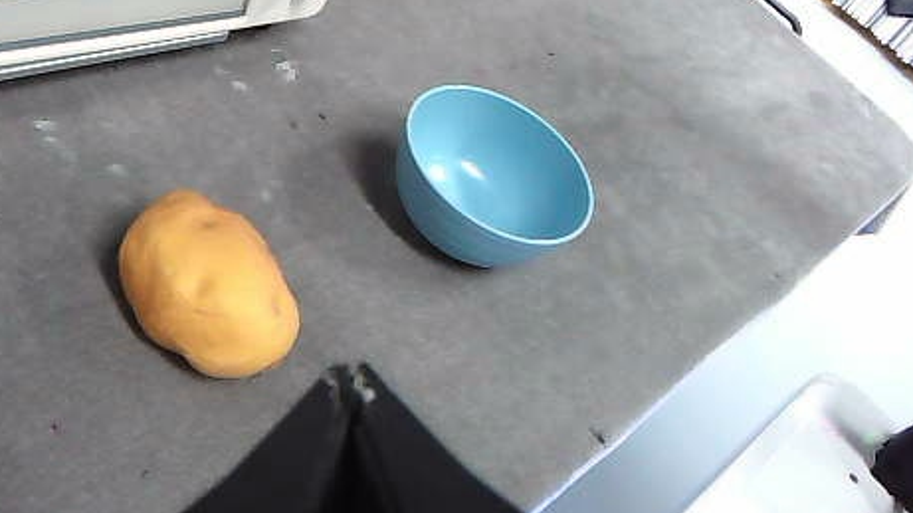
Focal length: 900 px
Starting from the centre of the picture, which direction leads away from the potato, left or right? Right.
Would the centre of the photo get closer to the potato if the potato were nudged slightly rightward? Yes.
